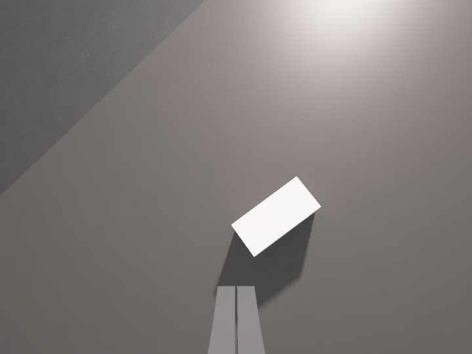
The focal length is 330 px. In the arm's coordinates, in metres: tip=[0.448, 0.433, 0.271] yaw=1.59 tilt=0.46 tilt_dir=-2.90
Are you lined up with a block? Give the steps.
Block: pixel (275, 216)
Where the gripper would land: (261, 264)
Offset right in the picture ≈ 0.019 m
Offset up in the picture ≈ 0.057 m
Picture right, in the arm's axes = (cos(yaw), sin(yaw)) = (cos(1.59), sin(1.59)) = (-0.019, 1.000)
Picture up, in the arm's axes = (-sin(yaw), cos(yaw)) = (-1.000, -0.019)
Move = offset right × picture right + offset up × picture up = 0.019 × (-0.019, 1.000) + 0.057 × (-1.000, -0.019) = (-0.057, 0.018) m
Goal = tip + move = (0.448, 0.433) + (-0.057, 0.018) = (0.391, 0.451) m
Length of the move = √((-0.057)² + 0.018²) = 0.060 m
Lined up (within 0.02 m)? 0.060 ≥ 0.02, so no
